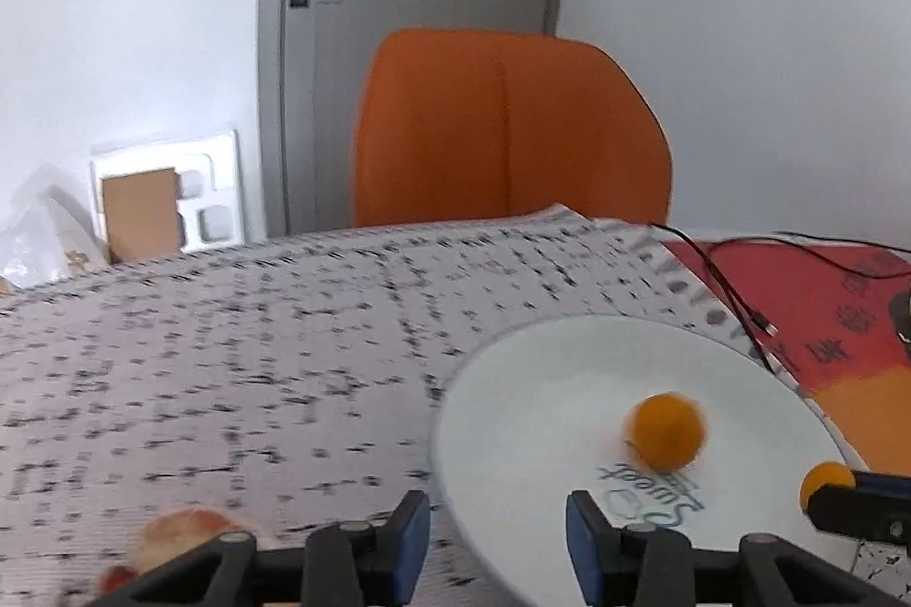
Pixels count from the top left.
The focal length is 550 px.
Is the brownish-yellow round fruit at pixel column 668, row 432 more than 2 cm wide? Answer: Yes
Holding the camera still, in which sideways direction must the brownish-yellow round fruit at pixel column 668, row 432 be moved to be centred in the image? Answer: Left
